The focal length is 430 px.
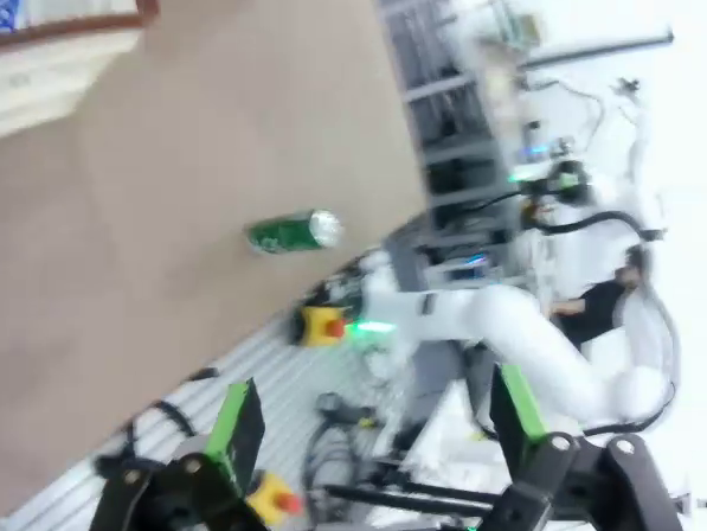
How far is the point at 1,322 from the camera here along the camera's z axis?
317 millimetres

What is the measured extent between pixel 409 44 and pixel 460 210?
1634 millimetres

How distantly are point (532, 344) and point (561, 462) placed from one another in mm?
753

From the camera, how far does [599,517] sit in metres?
0.083

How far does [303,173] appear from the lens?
710 mm

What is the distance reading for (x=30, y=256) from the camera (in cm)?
34.9

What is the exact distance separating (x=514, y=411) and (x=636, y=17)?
427.0 cm

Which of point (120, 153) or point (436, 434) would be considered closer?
point (120, 153)

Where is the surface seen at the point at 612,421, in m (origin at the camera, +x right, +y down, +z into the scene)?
(0.494, 0.295, 0.673)

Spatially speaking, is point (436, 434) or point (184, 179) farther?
point (436, 434)

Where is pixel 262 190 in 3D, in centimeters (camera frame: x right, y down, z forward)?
(-13.7, -11.3, 62.9)

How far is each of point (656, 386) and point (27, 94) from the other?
3.230ft

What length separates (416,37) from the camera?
3.498 metres

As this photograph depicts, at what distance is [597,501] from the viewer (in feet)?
0.279

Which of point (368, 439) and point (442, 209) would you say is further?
point (442, 209)

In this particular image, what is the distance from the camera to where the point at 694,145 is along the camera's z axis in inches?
114.15

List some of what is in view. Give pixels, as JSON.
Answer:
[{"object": "blue-and-white can", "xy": [2, 0]}]

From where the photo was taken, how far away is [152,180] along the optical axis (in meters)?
0.477
